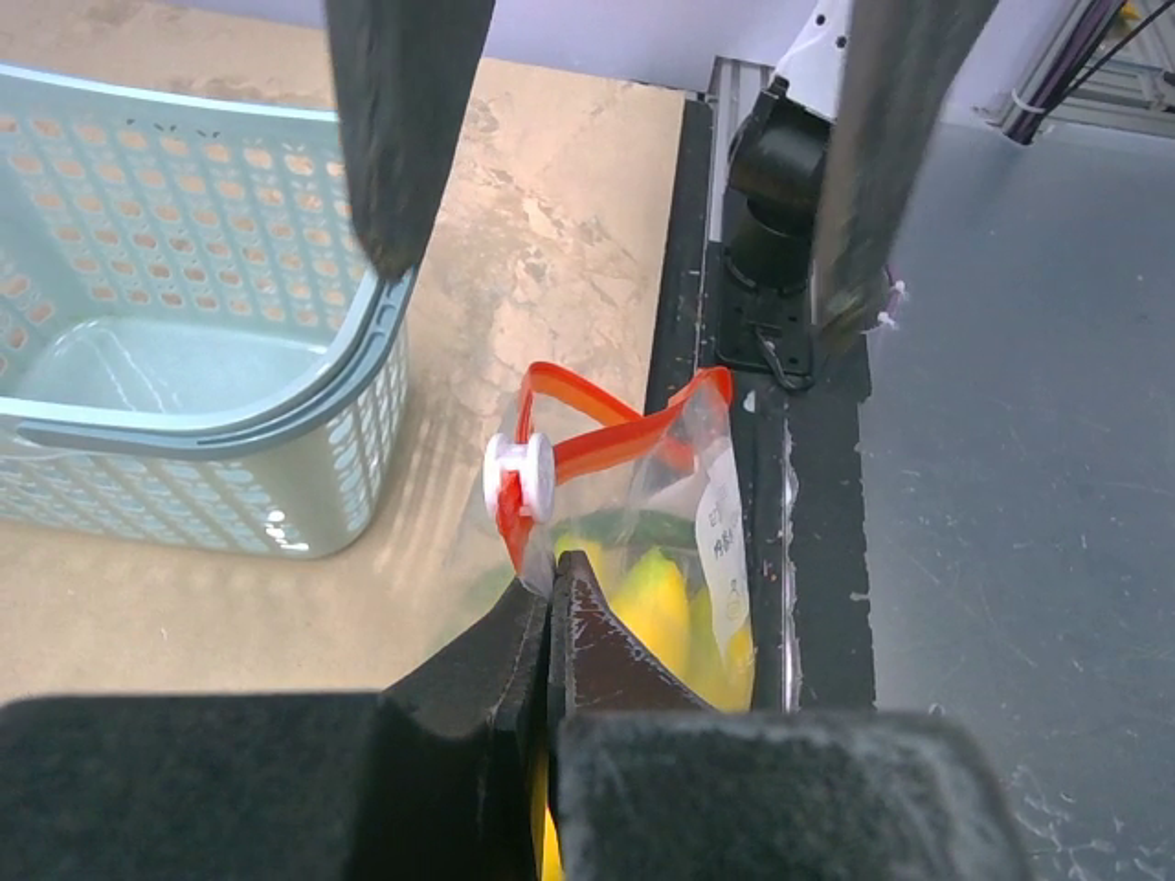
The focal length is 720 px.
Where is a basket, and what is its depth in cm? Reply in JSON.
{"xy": [206, 371], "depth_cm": 45.9}
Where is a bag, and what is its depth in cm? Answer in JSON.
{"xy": [634, 490], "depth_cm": 19.5}
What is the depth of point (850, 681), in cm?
39.1
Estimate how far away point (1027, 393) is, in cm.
51.4
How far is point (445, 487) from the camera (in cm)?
43.9
